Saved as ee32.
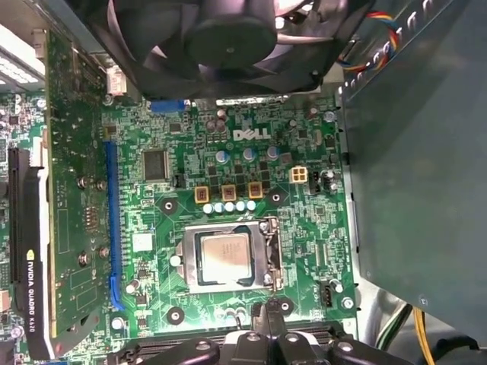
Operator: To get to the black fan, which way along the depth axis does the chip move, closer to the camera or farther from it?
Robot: Closer
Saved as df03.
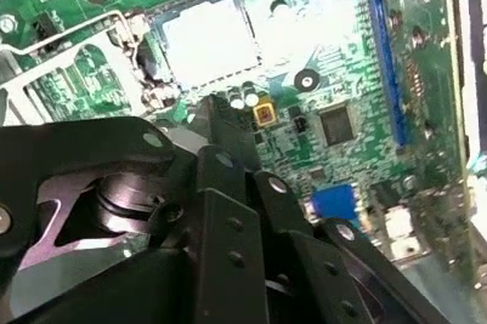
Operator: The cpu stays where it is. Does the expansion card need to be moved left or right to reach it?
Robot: Left
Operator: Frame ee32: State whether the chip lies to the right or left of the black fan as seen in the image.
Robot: Left
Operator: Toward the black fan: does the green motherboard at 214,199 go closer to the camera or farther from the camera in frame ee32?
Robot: Closer
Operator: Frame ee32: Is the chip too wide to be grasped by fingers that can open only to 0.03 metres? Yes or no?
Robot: No
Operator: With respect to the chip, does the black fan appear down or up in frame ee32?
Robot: Up
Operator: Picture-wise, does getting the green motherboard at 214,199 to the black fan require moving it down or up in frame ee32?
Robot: Up
